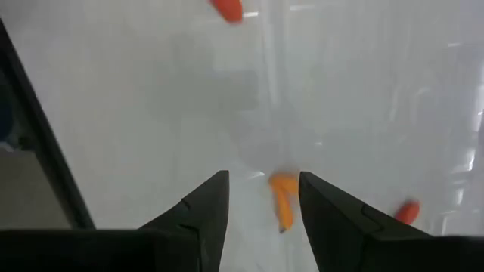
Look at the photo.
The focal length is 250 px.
Operator: Still short of the orange chilli at [283, 198] after the jaws advance 2 inches straight ahead?
Robot: yes
Operator: Do we move right or left to line up with the orange chilli at [283, 198]? Tell me briefly.
Robot: Right, I think.
Operator: In the robot's wrist image, does the tool tip move up or down to aim at the orange chilli at [283, 198]? Tell me briefly.
Robot: Down, in its own frame.
